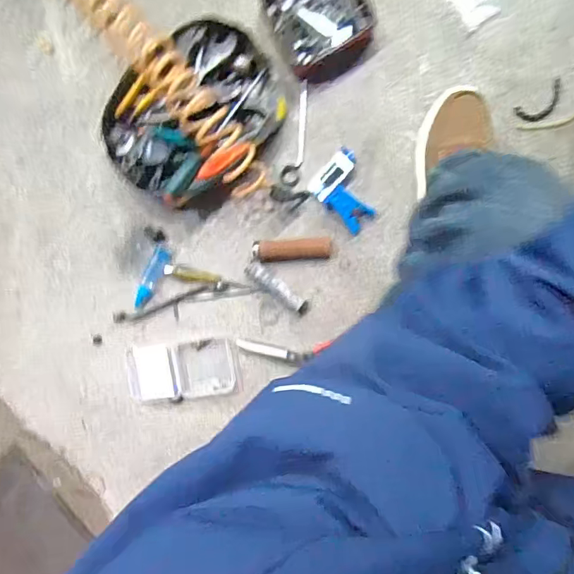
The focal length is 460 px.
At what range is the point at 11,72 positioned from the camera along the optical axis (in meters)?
0.872

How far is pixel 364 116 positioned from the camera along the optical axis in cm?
81.1

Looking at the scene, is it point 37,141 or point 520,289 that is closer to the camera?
point 520,289

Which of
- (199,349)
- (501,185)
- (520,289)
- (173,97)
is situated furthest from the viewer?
(199,349)

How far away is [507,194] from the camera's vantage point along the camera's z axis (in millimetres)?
321

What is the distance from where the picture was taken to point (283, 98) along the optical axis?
0.810 meters

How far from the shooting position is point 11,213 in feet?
2.934

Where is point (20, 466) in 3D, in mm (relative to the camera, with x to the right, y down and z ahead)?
(-546, 370, 938)

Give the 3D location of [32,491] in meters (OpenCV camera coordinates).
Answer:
(-0.522, 0.421, 0.935)

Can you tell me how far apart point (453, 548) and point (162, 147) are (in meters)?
0.759

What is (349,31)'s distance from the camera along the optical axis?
785 mm

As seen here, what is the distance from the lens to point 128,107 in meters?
0.794

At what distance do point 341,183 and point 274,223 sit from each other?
138 mm

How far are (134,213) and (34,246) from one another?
21.0cm

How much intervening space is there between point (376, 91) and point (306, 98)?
0.119m

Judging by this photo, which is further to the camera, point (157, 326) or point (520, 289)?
point (157, 326)

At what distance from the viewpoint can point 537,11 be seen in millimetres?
775

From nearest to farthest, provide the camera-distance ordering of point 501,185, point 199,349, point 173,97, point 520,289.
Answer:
point 520,289 < point 501,185 < point 173,97 < point 199,349

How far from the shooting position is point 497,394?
0.243 m

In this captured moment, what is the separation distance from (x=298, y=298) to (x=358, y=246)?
0.144 meters

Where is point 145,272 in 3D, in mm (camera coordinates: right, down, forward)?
(-258, -25, 857)

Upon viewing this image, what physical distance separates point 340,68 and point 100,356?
675 millimetres

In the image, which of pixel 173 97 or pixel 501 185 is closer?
pixel 501 185
